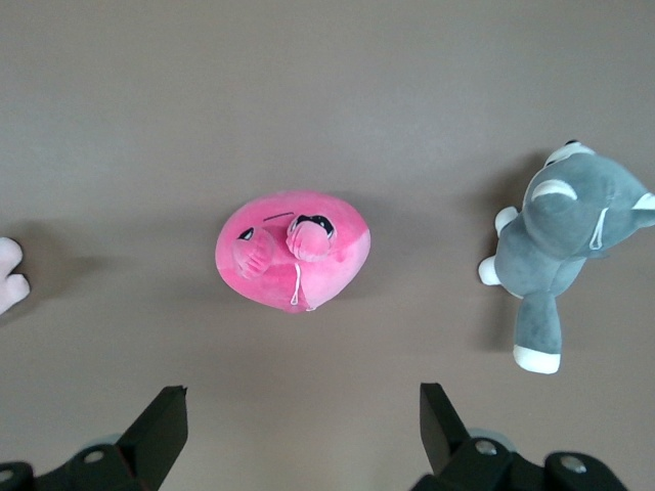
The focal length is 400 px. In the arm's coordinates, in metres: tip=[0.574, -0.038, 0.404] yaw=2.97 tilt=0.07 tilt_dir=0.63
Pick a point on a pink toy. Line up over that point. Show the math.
Pink toy: pixel (292, 248)
Spot straight below the gripper: (329, 261)
Offset right in the picture ≈ -0.034 m
Offset up in the picture ≈ 0.021 m
Picture right, in the arm's axes = (cos(yaw), sin(yaw)) = (cos(2.97), sin(2.97)) = (-0.985, 0.171)
Picture up, in the arm's axes = (-sin(yaw), cos(yaw)) = (-0.171, -0.985)
Move = offset right × picture right + offset up × picture up = -0.034 × (-0.985, 0.171) + 0.021 × (-0.171, -0.985) = (0.030, -0.026) m
Target = tip + move = (0.574, -0.038) + (0.030, -0.026) = (0.604, -0.064) m
Length of the move = √(0.030² + (-0.026)²) = 0.040 m
Lined up before moving (within 0.02 m)? 0.040 ≥ 0.02, so no
